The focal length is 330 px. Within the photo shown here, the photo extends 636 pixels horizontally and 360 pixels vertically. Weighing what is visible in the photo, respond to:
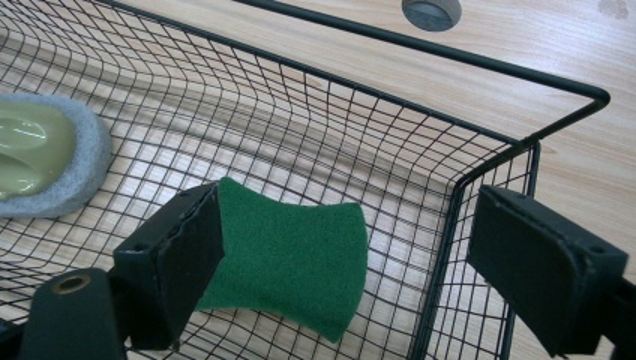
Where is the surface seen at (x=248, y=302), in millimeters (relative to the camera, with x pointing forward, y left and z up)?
(170, 36, -64)

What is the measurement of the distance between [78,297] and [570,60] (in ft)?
1.098

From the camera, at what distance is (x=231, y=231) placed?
0.180m

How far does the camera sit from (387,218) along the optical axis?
8.38 inches

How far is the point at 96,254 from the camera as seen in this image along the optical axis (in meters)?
0.201

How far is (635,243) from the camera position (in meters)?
0.213

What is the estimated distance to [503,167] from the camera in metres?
0.227

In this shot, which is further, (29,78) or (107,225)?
(29,78)

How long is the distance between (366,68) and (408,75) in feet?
0.107

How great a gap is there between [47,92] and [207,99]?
116 mm

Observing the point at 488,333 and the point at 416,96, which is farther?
the point at 416,96

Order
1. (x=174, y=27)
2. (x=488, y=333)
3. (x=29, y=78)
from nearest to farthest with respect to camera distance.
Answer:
(x=174, y=27) < (x=488, y=333) < (x=29, y=78)

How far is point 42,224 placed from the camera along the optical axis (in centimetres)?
20.5

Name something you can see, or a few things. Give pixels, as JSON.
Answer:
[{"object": "wire basket", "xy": [530, 74]}]

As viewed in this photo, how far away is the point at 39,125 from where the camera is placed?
0.186 metres

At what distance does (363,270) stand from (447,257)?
2.44 inches

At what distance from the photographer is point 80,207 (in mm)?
206

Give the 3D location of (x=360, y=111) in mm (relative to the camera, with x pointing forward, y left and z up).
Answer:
(238, -32, 50)
